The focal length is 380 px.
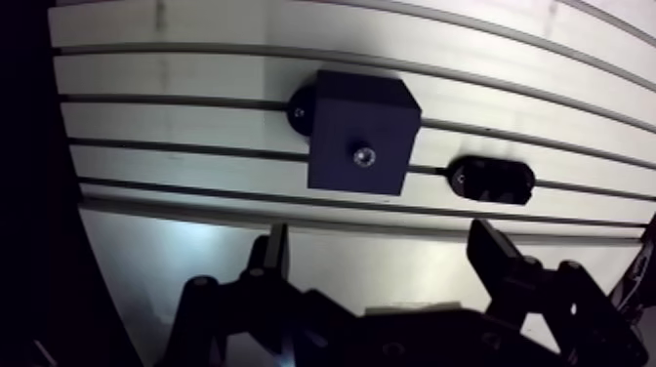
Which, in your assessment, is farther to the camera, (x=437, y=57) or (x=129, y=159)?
(x=129, y=159)

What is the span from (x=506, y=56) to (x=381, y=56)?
11.7cm

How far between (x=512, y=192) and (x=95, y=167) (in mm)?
434

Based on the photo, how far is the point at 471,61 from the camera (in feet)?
0.97

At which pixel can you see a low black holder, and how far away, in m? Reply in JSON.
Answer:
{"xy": [492, 181], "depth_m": 0.339}

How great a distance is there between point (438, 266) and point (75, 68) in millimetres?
454

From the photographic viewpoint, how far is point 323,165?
0.28 metres

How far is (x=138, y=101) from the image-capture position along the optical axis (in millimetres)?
323

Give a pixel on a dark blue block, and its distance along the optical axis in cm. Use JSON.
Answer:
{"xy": [358, 132], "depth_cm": 26.2}

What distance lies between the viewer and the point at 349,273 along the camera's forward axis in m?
0.43

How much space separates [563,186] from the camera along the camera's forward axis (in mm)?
376

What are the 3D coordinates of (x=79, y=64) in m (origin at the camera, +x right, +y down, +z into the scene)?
(-0.225, -0.117, 0.294)

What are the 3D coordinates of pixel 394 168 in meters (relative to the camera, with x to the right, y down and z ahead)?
(0.061, -0.014, 0.277)

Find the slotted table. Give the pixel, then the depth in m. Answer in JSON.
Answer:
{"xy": [176, 117], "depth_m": 0.329}

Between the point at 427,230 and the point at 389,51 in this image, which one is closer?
the point at 389,51

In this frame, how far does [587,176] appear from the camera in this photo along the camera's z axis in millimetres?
362

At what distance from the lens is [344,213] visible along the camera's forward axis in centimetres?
39.2

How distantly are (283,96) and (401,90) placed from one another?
102mm

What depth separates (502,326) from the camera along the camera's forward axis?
8.3cm

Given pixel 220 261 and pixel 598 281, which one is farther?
pixel 598 281
